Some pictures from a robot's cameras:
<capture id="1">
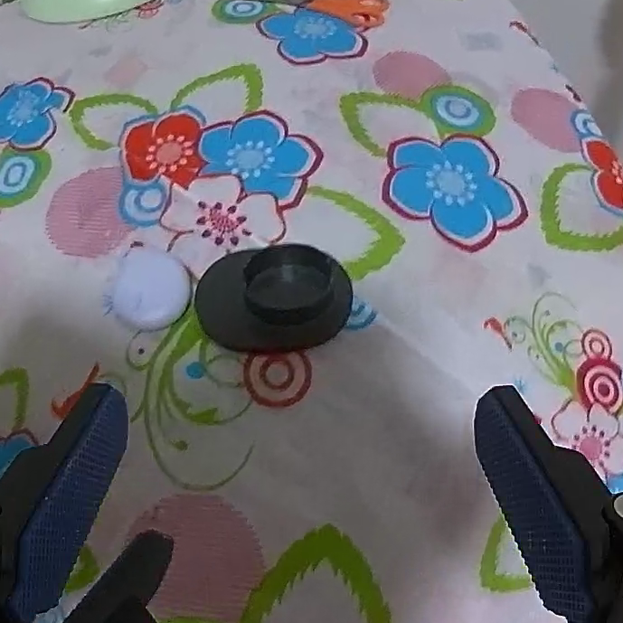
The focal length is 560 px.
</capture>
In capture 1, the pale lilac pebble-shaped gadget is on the left.
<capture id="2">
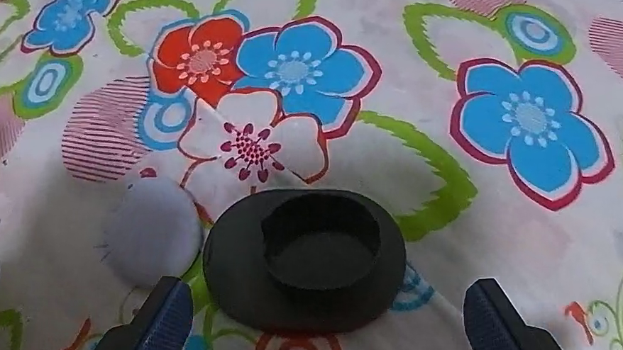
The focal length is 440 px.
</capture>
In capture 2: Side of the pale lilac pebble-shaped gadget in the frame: left.
